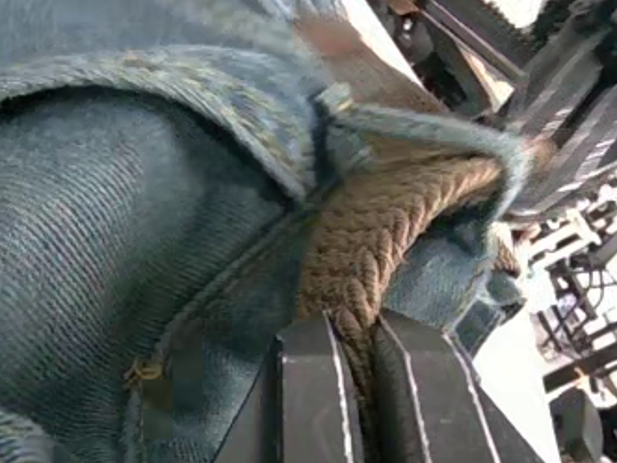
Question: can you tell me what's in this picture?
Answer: a dark gripper is holding a brown braided belt that passes through a loop on a pair of blue jeans, with some blurry equipment in the background.

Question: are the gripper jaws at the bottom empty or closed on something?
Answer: closed on something

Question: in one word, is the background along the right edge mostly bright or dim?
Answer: bright

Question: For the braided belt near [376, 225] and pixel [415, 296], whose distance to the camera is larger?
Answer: pixel [415, 296]

